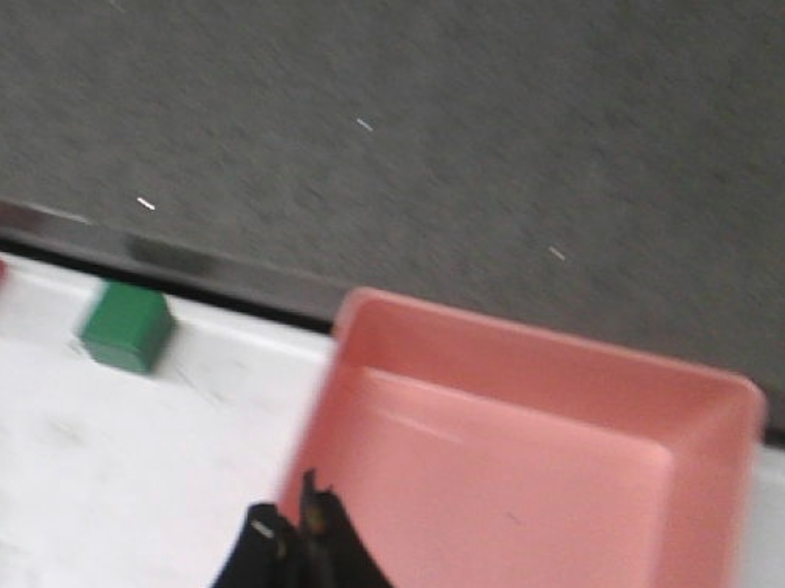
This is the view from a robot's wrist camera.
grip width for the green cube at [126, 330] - 53 millimeters
